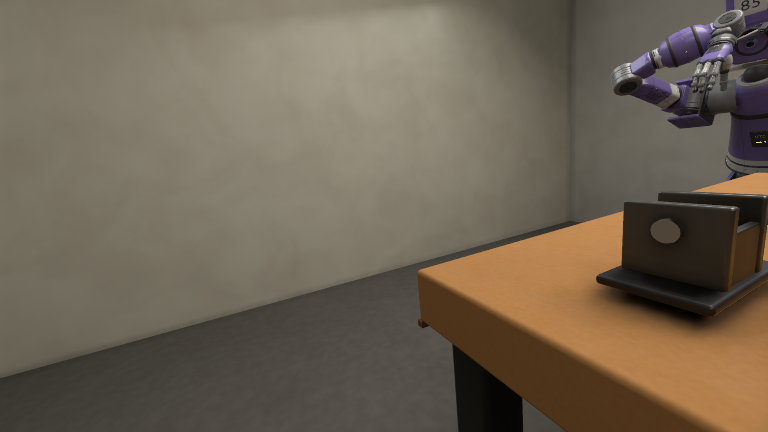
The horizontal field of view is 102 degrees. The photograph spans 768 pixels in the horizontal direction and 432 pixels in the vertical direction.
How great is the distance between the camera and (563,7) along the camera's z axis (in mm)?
2927

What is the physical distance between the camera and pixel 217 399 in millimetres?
1254

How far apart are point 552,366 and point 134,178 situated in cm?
209.1

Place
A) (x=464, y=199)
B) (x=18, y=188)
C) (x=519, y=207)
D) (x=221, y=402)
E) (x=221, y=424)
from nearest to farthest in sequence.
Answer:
(x=221, y=424) → (x=221, y=402) → (x=18, y=188) → (x=464, y=199) → (x=519, y=207)

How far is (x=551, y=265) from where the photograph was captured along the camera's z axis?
0.412 metres

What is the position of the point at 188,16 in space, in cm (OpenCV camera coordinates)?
(-106.6, -108.8, 170.6)

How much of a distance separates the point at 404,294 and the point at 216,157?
1.417m

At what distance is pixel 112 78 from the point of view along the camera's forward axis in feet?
5.255

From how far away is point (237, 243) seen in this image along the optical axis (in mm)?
1956

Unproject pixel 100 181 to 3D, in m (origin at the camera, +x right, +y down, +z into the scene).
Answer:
(-1.478, -0.180, 1.632)

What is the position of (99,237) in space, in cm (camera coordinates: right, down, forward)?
(-150.7, 11.4, 165.8)

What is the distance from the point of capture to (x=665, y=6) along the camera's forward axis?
2372 mm

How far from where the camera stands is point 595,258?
0.420 m

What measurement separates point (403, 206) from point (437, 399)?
1502mm

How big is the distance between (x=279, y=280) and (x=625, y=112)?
3.167 meters

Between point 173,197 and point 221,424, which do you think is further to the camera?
point 173,197

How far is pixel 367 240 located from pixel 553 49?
2519mm

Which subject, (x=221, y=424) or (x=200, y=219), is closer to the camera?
(x=221, y=424)

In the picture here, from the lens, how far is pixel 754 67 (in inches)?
42.77

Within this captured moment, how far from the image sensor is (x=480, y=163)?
2.726 metres

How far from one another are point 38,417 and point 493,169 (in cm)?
308.0

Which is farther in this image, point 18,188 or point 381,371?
point 18,188

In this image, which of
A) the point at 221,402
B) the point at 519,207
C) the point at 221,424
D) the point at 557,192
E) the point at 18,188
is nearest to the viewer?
the point at 221,424
